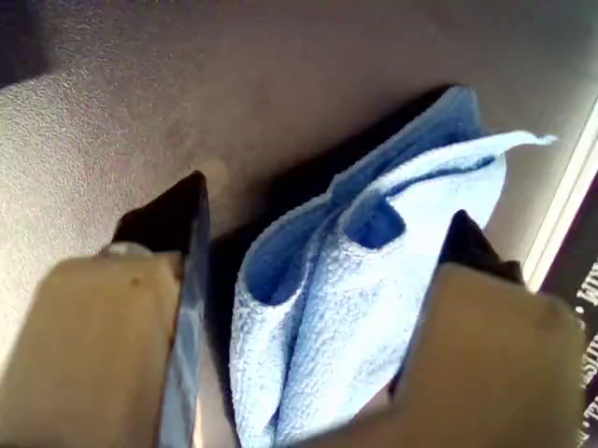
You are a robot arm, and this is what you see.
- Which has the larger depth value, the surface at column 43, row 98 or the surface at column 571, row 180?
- The surface at column 571, row 180.
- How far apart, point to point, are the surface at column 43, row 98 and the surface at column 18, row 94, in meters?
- 0.004 m.
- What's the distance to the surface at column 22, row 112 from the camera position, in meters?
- 0.087 m.
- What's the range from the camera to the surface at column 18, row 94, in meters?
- 0.085 m.
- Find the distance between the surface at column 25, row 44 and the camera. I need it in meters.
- 0.081 m.
